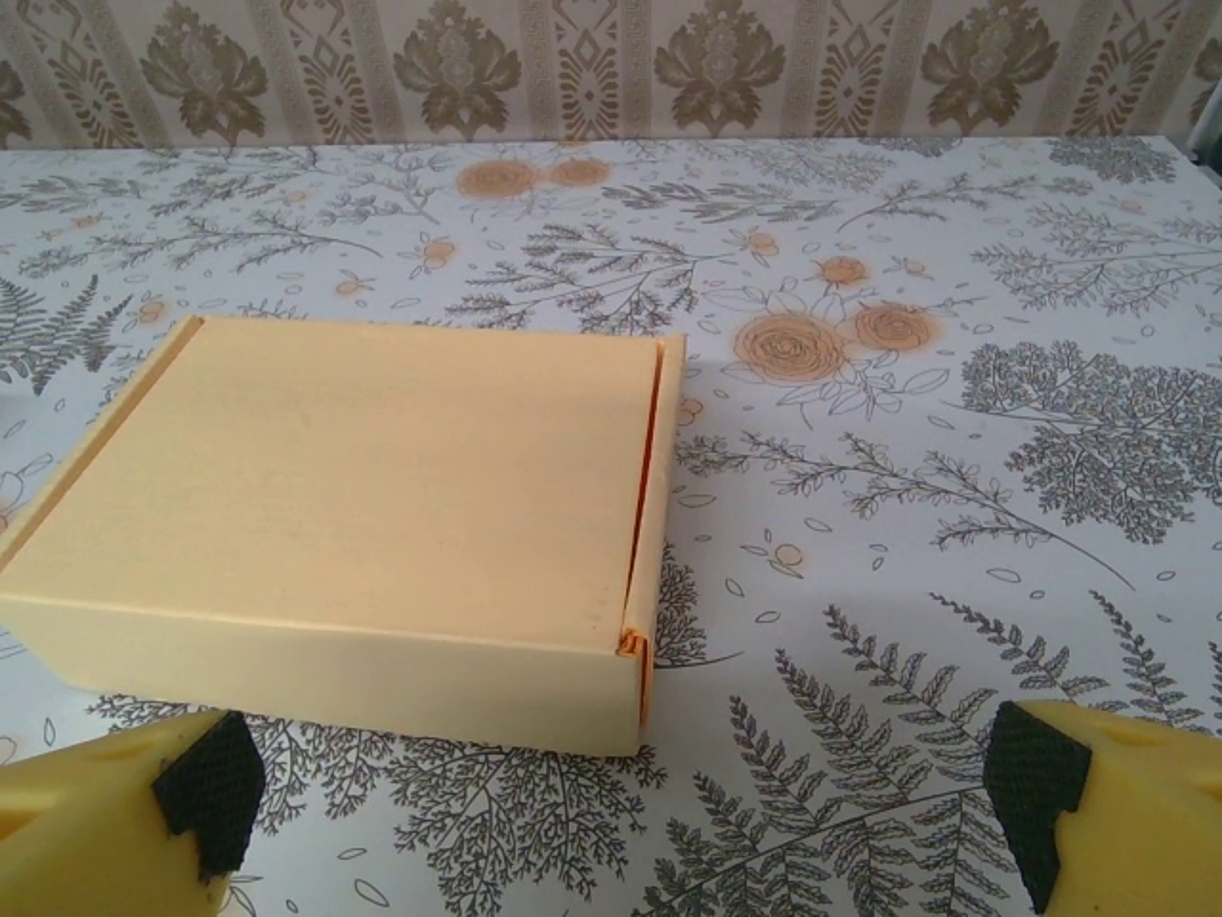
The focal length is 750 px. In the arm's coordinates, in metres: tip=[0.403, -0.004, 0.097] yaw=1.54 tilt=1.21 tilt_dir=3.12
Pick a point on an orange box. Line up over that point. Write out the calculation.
Orange box: pixel (363, 516)
Going straight down, the gripper lands at: (637, 913)
Offset right in the image ≈ -0.060 m
Offset up in the image ≈ 0.071 m
Image right, in the arm's axes = (cos(yaw), sin(yaw)) = (cos(1.54), sin(1.54)) = (0.031, 1.000)
Image up, in the arm's axes = (-sin(yaw), cos(yaw)) = (-1.000, 0.031)
Move = offset right × image right + offset up × image up = -0.060 × (0.031, 1.000) + 0.071 × (-1.000, 0.031) = (-0.073, -0.058) m
Goal = tip + move = (0.403, -0.004) + (-0.073, -0.058) = (0.330, -0.062) m
Length of the move = √((-0.073)² + (-0.058)²) = 0.093 m
Lined up before the move (within 0.02 m)? 0.093 ≥ 0.02, so no
